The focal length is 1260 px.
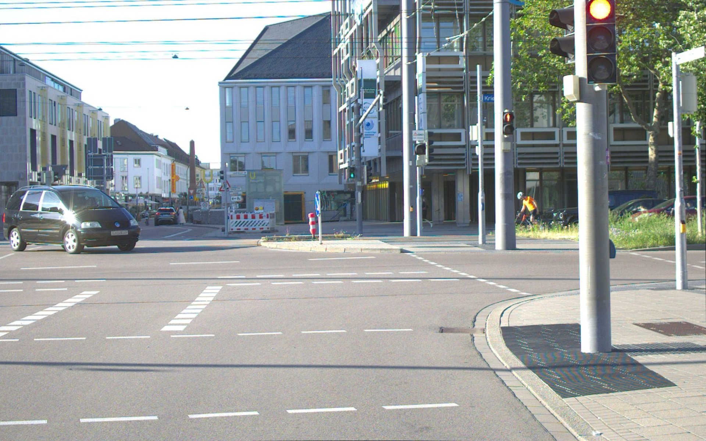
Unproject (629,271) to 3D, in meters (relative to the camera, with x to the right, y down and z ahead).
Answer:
(5.30, 1.04, 23.95)

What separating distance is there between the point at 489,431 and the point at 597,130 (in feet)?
200

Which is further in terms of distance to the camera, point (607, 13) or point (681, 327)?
point (607, 13)

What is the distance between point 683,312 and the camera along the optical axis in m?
15.3

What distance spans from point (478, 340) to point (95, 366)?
416 centimetres

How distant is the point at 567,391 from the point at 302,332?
4.66 metres

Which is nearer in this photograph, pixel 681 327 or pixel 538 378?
pixel 538 378

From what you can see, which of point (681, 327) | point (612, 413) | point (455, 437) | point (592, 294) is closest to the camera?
point (455, 437)

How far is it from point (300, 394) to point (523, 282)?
1237 centimetres

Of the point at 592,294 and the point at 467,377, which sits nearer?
the point at 467,377

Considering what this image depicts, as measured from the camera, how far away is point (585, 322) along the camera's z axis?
1461 centimetres

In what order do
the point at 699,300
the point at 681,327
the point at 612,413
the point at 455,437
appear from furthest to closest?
1. the point at 699,300
2. the point at 681,327
3. the point at 612,413
4. the point at 455,437

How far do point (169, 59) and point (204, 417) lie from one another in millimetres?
29530

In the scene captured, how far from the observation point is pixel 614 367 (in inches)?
429

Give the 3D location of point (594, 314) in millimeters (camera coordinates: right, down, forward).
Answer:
(2997, 1203, 15483)

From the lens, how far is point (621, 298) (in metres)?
17.9

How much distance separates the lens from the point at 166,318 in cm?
1552

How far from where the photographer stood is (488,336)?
1359 cm

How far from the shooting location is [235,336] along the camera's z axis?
43.9 ft

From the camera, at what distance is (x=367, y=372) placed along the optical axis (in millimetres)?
10846

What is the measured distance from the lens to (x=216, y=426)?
8310 millimetres

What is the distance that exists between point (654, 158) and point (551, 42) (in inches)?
444

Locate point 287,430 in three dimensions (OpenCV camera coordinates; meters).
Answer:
(-0.41, 1.39, 8.23)
